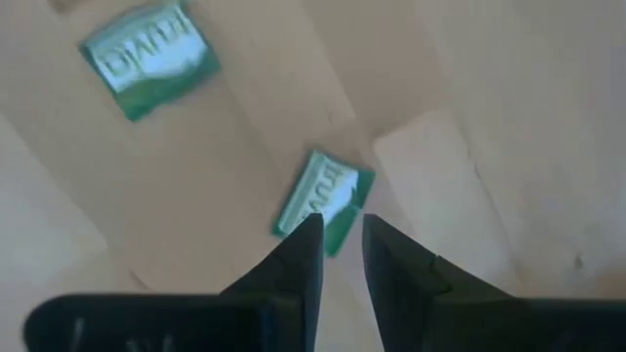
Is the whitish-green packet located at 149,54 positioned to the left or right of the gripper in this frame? Pretty sure it's left.
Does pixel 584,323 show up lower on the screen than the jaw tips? Yes.
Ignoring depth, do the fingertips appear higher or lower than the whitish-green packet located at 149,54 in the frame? In the frame, the fingertips appear lower than the whitish-green packet located at 149,54.
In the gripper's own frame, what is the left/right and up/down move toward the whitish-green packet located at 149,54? Go 8.3 centimeters left and 5.7 centimeters up.
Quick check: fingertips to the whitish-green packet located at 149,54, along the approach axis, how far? Close to 5.4 centimeters.
